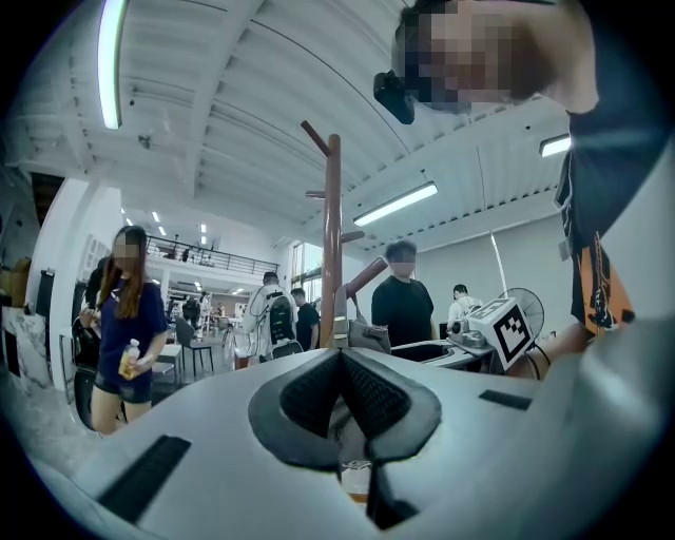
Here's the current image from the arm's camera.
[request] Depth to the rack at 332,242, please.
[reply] 27 cm
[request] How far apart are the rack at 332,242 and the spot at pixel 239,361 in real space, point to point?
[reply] 200 cm
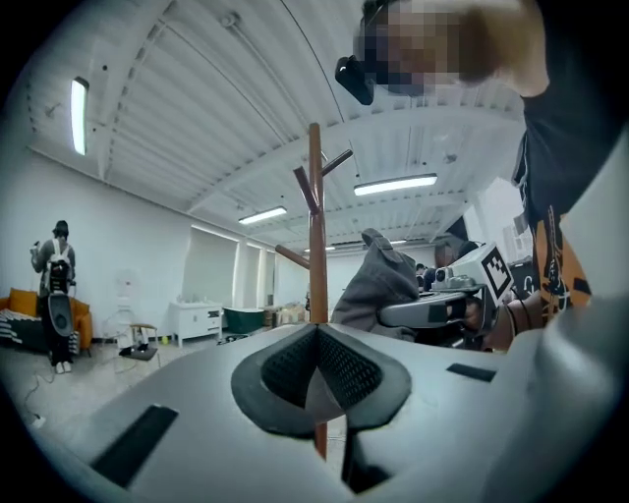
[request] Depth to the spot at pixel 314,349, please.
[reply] 9 cm
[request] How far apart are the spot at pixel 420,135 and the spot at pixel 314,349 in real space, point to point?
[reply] 240 cm
